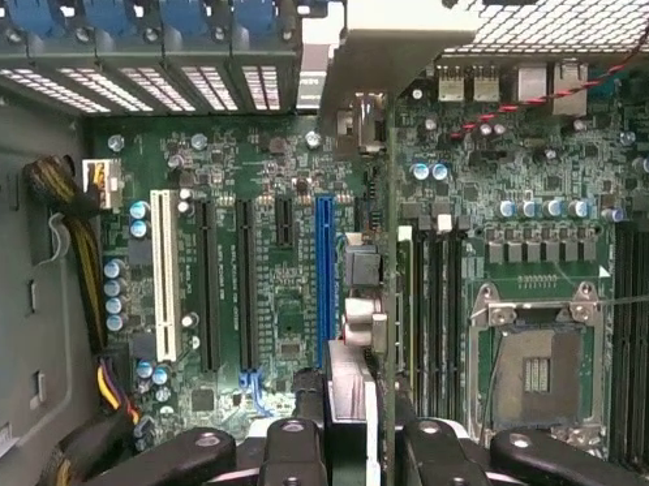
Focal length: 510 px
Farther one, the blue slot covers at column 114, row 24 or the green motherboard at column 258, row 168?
green motherboard
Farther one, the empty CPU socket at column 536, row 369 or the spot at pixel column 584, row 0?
empty CPU socket at column 536, row 369
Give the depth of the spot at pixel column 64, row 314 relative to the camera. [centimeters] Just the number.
23.8
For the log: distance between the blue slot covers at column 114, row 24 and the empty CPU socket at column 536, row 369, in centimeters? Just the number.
26.1
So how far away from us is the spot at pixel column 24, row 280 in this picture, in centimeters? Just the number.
20.3
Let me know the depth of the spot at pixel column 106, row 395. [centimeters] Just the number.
23.5
